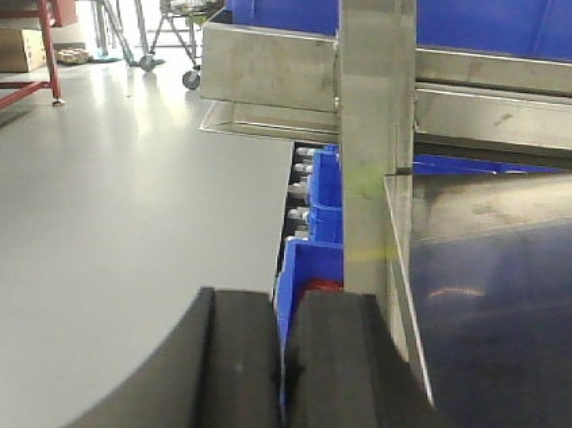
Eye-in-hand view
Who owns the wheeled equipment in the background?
I can't tell from the photo who owns it.

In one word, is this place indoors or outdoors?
Indoors

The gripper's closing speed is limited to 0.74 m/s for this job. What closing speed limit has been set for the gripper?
The gripper's closing speed limit is 0.74 m/s.

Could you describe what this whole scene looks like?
The view shows an indoor work area with a smooth grey floor and shiny metal framework on the right. Blue containers sit near the metal structure, and a red frame and some wheeled equipment stand in the background. Two dark gripper fingers reach in from the bottom edge.

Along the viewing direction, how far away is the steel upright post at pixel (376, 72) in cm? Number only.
55.8

